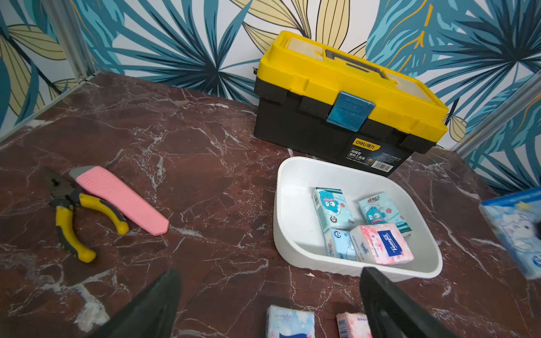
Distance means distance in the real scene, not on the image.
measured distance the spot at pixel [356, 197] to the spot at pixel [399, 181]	17.5 cm
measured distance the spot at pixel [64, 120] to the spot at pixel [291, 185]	41.9 cm
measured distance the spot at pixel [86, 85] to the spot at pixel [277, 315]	55.5 cm
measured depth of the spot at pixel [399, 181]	47.2 cm
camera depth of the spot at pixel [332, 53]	39.6 cm
